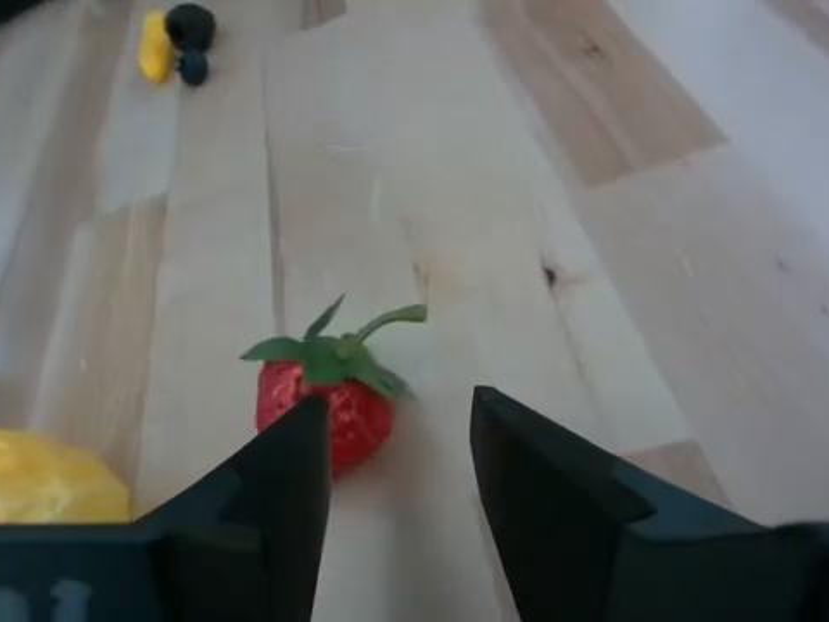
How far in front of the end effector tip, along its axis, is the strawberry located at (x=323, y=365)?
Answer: 23 mm
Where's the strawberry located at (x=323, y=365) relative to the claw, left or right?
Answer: Left
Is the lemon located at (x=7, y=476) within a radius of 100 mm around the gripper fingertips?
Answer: Yes
